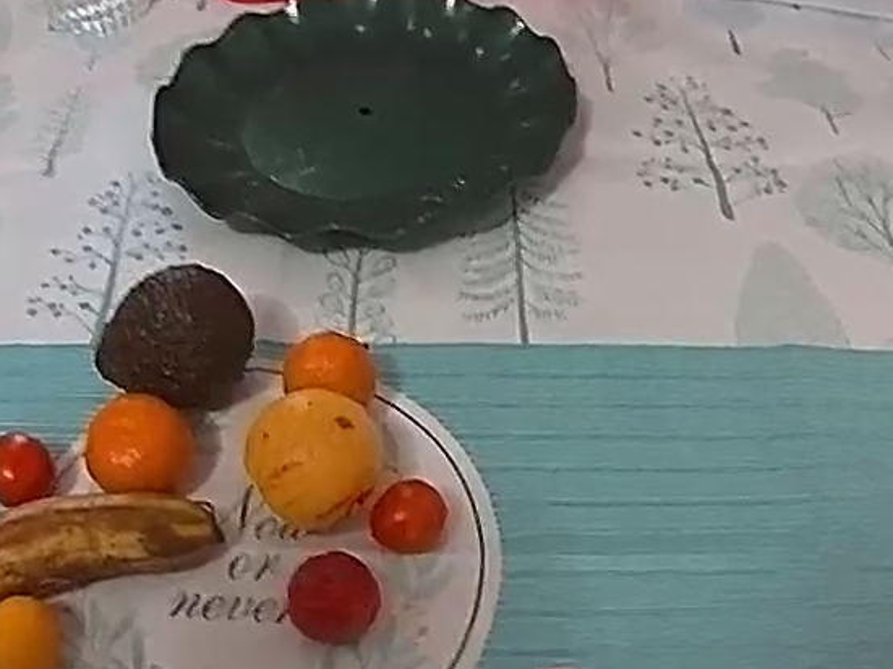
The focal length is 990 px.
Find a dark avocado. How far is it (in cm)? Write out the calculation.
Position in the image: (175, 342)
Edges: (114, 311), (248, 356)
Span in the image = sqrt((248 - 114)**2 + (356 - 311)**2) = 141 px
Actual span ~ 6.1 cm
Depth = focal length * actual span / span in the image = 990 * 6.1 / 141 = 42.8 cm
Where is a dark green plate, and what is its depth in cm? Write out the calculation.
Position in the image: (383, 115)
Edges: (154, 122), (573, 113)
Span in the image = sqrt((573 - 154)**2 + (122 - 113)**2) = 419 px
Actual span ~ 23.7 cm
Depth = focal length * actual span / span in the image = 990 * 23.7 / 419 = 56.0 cm
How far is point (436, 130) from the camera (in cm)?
54.5
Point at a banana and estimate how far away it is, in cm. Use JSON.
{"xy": [49, 546], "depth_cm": 36.9}
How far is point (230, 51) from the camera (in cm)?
59.0
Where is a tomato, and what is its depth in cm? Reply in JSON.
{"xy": [409, 517], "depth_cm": 37.9}
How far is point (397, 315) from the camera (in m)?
0.472
